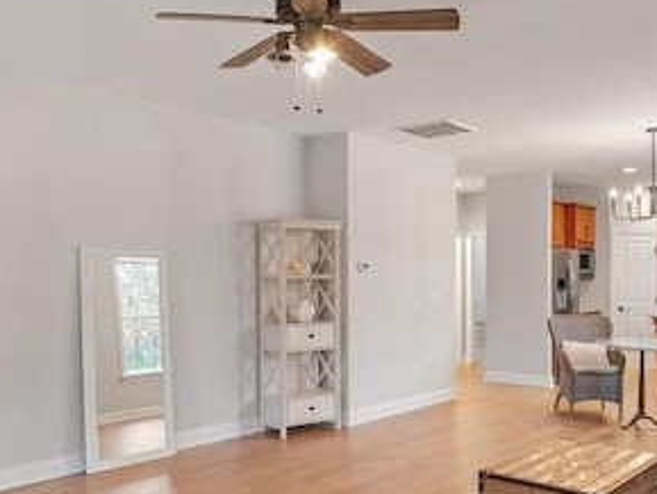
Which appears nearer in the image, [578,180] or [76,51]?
[76,51]

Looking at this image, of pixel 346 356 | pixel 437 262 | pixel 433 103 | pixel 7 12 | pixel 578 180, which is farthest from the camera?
pixel 578 180

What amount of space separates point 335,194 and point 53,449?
328cm

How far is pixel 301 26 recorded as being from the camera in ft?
9.49

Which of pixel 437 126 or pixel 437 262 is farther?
pixel 437 262

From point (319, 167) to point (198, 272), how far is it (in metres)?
1.68

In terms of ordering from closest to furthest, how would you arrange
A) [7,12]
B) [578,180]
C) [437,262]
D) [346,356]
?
[7,12] → [346,356] → [437,262] → [578,180]

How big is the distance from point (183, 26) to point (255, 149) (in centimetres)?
254

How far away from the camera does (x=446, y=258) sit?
7.90m

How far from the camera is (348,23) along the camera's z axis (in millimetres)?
2878

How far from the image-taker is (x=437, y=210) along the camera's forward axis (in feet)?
25.5

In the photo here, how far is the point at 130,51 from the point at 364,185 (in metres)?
3.04

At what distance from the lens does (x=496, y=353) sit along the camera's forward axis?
902cm

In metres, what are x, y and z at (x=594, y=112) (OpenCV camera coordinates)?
(2.10, -1.06, 5.74)

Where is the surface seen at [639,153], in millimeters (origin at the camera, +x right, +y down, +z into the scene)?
(3270, -971, 7623)

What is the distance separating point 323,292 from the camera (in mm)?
6534

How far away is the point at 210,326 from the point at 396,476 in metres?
1.97

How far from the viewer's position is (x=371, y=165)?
682cm

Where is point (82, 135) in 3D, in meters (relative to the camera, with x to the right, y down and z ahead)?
(-1.72, -0.77, 4.93)

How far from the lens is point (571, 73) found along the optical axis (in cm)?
468

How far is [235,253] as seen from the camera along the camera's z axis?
237 inches

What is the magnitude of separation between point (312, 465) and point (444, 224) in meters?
3.60
